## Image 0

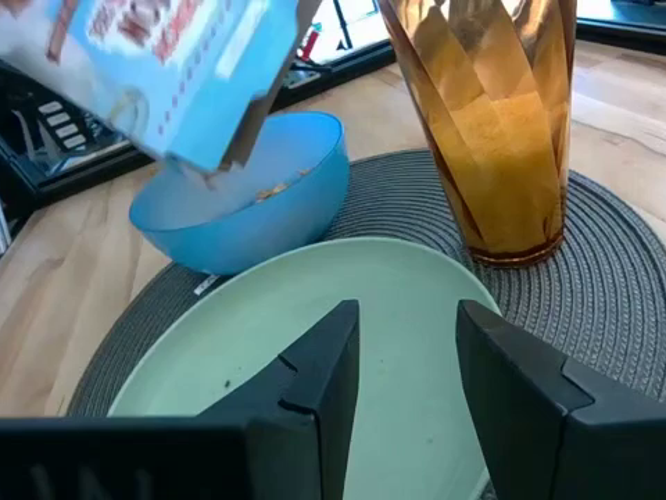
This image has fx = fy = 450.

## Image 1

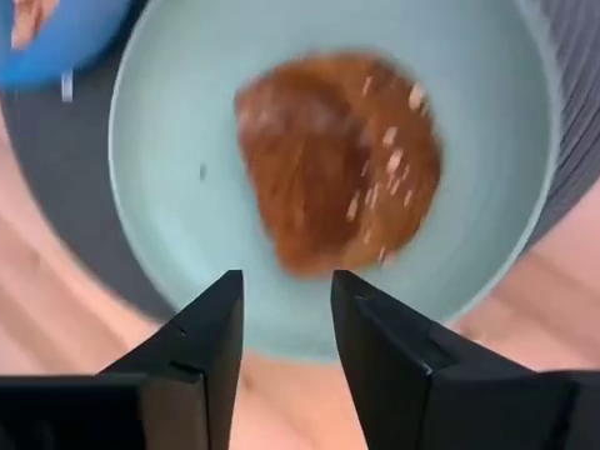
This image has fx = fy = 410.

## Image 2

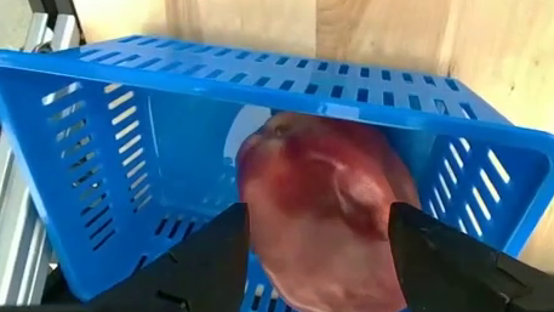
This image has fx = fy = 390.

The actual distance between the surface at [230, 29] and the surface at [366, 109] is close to 9.4 cm.
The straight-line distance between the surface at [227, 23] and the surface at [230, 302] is 11.7 cm.
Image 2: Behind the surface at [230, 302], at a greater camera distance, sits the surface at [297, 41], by 7.7 cm.
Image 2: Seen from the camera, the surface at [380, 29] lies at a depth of 15.4 cm.
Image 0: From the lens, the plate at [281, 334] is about 26.8 cm away.
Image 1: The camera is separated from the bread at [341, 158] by 18.8 cm.
